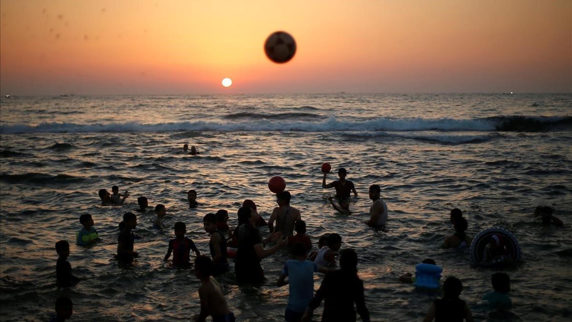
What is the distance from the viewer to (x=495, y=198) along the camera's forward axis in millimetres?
15359

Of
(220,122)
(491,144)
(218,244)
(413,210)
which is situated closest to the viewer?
(218,244)

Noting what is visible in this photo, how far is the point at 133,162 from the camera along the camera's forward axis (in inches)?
967

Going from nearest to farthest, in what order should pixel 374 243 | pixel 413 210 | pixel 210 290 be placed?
pixel 210 290 < pixel 374 243 < pixel 413 210

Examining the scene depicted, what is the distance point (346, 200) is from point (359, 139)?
19.7m

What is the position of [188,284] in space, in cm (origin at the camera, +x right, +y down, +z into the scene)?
(-182, 230, 909)

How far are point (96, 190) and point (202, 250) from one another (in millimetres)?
8736

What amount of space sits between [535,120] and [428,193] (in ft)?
104

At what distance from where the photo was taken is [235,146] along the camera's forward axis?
31.4 meters

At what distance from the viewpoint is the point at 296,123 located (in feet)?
153

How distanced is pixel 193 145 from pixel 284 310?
22128mm

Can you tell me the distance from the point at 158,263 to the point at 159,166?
13351 millimetres

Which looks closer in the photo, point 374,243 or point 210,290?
point 210,290

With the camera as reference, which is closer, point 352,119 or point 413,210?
point 413,210

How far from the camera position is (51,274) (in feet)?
32.2

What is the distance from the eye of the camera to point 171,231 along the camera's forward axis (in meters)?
12.7

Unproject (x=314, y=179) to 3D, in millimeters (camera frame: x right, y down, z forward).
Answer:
(1138, 736, 19594)

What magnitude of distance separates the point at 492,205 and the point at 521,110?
156ft

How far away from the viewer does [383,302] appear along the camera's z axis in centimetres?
805

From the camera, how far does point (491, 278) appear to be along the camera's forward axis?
25.4 feet

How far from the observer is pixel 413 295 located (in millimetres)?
8273

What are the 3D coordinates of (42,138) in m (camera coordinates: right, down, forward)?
(-18.62, -1.70, 37.38)

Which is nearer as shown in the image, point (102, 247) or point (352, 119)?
point (102, 247)
